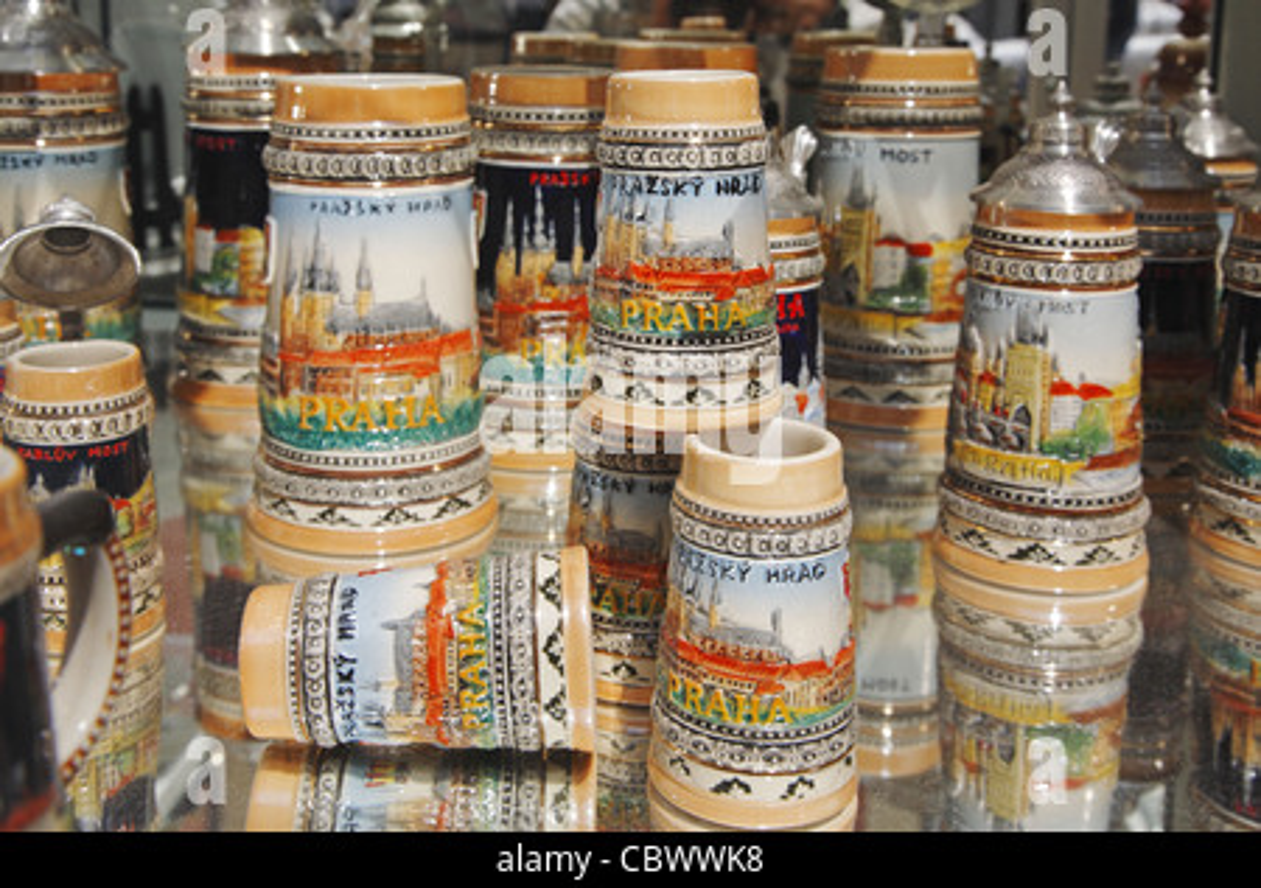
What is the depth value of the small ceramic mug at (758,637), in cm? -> About 77.8 cm
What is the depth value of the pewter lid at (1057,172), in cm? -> About 91.1 cm
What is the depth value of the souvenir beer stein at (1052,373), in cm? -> About 91.0 cm
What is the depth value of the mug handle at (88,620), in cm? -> About 73.4 cm
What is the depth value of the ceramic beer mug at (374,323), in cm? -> About 91.6 cm
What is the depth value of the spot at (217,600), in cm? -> About 92.8 cm
